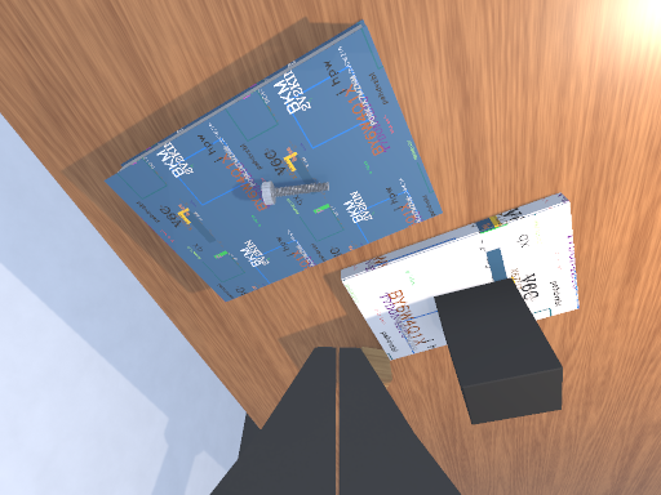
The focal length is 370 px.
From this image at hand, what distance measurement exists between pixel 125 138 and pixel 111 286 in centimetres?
62.7

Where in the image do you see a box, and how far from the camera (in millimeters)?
[500, 353], 256 millimeters

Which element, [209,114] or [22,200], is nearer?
[209,114]

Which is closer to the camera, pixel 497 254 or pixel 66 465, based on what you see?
pixel 497 254

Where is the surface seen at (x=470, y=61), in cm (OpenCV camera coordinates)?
(8.1, -10.8, 21.6)

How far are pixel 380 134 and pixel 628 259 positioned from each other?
24.6cm

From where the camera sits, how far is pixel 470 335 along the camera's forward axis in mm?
275

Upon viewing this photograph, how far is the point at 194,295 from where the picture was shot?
0.332 m

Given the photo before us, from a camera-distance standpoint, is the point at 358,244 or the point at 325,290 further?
the point at 325,290

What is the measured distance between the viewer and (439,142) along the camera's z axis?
246 mm

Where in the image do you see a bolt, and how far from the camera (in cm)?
[273, 191], 23.0 cm

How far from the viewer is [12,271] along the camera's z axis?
57.6 centimetres

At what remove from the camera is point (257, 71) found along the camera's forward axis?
0.219 metres

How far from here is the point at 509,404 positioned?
0.854ft

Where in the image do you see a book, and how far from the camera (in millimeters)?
(285, 146), 222 millimeters

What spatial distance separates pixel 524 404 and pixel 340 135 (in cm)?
22.2

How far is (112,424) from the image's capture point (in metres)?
0.692

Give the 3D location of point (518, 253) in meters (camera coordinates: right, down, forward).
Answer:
(0.145, 0.004, 0.288)

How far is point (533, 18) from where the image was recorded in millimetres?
204

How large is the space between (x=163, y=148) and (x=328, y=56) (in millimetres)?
111
